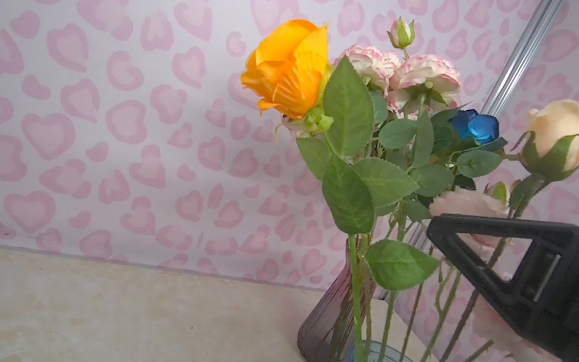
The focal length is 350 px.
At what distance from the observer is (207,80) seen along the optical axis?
24.34 inches

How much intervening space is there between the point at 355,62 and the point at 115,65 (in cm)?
39.2

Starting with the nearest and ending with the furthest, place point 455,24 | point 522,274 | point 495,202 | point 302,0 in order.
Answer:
point 522,274
point 495,202
point 302,0
point 455,24

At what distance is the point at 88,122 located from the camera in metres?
0.557

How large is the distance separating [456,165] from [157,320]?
0.484 metres

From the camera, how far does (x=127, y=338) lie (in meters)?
0.487

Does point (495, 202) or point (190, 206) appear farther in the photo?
point (190, 206)

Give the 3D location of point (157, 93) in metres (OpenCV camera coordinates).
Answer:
(-0.229, -0.140, 0.590)

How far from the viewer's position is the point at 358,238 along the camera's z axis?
0.276 m

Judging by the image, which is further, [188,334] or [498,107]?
[498,107]

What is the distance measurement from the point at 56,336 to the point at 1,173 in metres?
0.270

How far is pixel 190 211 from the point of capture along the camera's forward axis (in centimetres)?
68.7

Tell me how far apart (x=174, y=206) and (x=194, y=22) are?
1.035 feet

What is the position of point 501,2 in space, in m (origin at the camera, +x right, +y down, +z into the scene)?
(0.479, -0.377, 0.829)

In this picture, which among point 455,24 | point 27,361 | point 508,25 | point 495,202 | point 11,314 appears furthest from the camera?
point 508,25

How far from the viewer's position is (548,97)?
2.722 feet

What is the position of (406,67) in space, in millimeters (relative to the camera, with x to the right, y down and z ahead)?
(126, -116, 392)

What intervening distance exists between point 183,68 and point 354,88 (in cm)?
45.0

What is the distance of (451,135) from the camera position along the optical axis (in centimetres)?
40.5

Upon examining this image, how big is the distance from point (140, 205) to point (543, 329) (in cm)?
61.5

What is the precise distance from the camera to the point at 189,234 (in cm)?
70.3

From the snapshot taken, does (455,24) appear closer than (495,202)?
No

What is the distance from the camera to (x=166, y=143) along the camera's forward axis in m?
0.624
